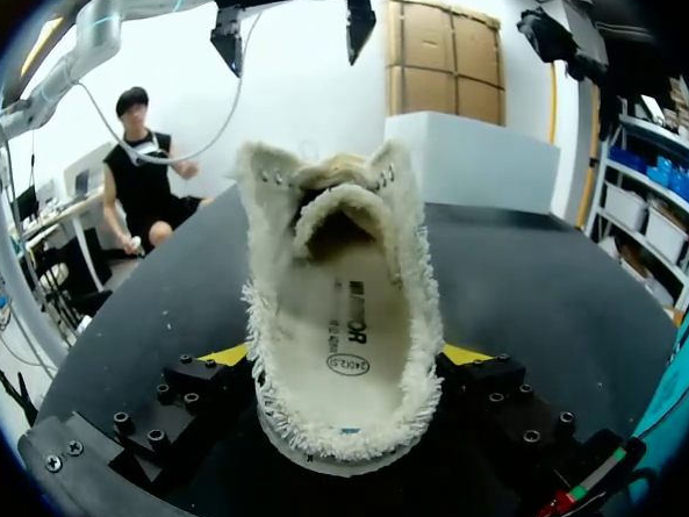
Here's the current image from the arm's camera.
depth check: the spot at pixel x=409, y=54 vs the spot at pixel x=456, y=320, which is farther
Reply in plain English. The spot at pixel x=409, y=54 is further away.
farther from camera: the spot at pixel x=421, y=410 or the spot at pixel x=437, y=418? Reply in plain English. The more distant is the spot at pixel x=437, y=418.
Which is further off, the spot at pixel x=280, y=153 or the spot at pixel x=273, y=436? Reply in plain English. The farther one is the spot at pixel x=280, y=153.
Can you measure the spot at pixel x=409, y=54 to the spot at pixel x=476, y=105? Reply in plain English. I get 52.3 centimetres.
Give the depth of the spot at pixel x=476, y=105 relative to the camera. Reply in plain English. Roughly 115.8 centimetres.
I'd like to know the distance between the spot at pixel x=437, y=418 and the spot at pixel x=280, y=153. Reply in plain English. I'd say 16.3 centimetres.
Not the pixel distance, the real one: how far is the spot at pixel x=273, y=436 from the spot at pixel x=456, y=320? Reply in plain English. Estimated: 12.9 centimetres.
